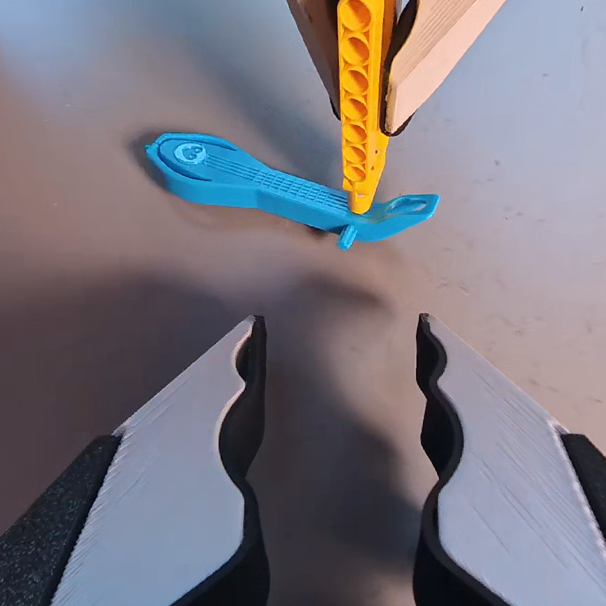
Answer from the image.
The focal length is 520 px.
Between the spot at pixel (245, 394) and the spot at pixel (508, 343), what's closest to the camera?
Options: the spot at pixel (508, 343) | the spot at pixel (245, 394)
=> the spot at pixel (245, 394)
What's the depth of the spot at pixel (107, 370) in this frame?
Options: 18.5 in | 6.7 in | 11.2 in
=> 6.7 in
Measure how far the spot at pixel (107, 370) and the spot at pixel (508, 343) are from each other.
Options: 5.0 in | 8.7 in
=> 5.0 in
